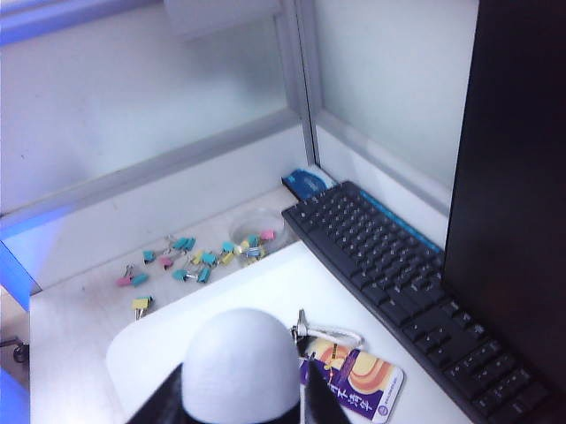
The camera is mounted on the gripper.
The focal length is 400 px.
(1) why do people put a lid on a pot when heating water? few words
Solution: So it boils faster
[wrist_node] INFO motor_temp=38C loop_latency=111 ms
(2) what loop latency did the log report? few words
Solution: 111 ms
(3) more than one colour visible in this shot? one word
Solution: Yes
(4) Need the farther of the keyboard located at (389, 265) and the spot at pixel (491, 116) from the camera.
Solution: the keyboard located at (389, 265)
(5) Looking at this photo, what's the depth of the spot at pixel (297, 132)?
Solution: 81.2 cm
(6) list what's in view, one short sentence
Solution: A black keyboard, colourful binder clips, a clear round container, a purple and orange card and a small blue item.
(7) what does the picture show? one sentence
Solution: A white desk with a partition behind it, a keyboard on the right, scattered binder clips on the left, and a white rounded object in the foreground.
